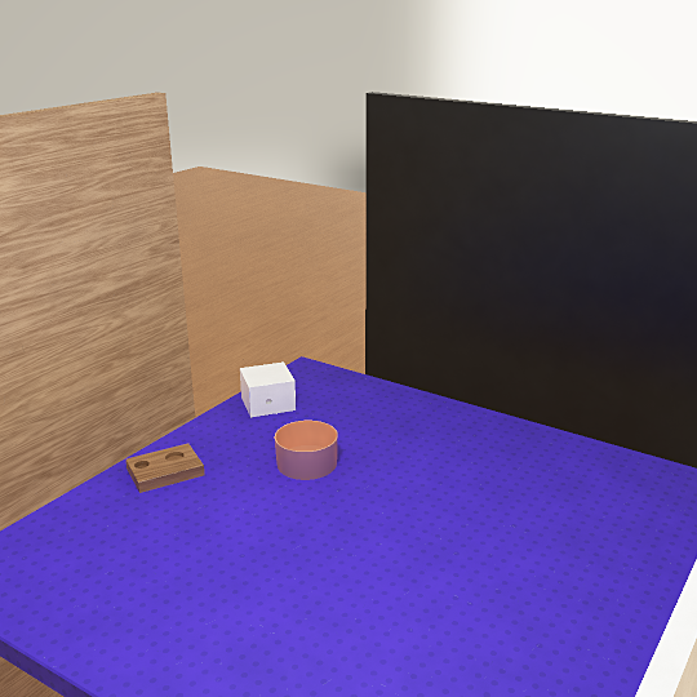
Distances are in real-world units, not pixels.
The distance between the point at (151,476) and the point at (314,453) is 8.5 inches.
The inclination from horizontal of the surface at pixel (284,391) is 90°.
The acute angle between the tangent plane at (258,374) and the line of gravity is 90°.
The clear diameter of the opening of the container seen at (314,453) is 3.3 inches.
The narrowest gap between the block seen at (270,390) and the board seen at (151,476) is 5.0 inches.
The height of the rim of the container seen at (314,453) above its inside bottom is 1.5 inches.
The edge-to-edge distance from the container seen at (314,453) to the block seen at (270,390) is 4.4 inches.
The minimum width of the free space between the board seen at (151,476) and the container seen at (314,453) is 3.8 inches.
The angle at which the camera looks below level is 24°.
